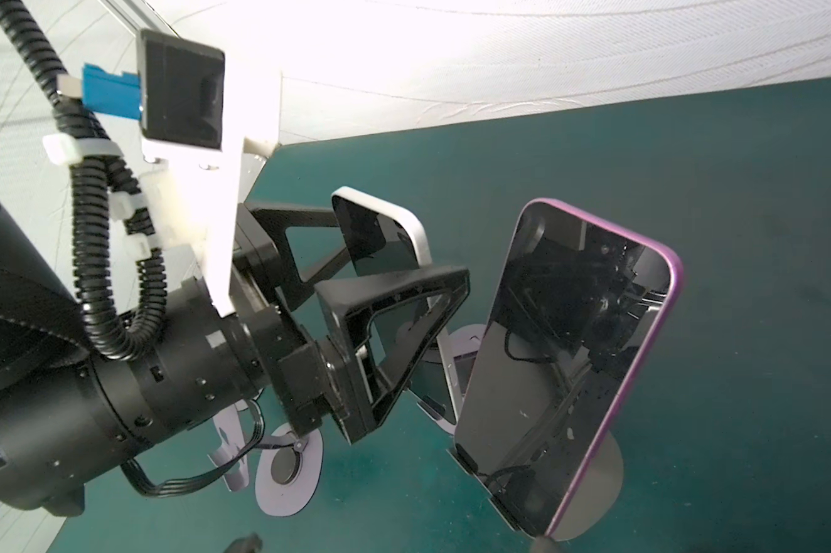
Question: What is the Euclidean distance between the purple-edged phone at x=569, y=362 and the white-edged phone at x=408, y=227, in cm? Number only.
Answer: 8.7

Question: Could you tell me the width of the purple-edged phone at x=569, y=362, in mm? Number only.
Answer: 73

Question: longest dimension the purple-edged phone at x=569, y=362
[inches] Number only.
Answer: 5.9

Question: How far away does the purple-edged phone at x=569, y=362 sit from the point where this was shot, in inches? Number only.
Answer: 7.1

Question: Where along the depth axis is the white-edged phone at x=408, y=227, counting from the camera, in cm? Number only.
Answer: 18.5

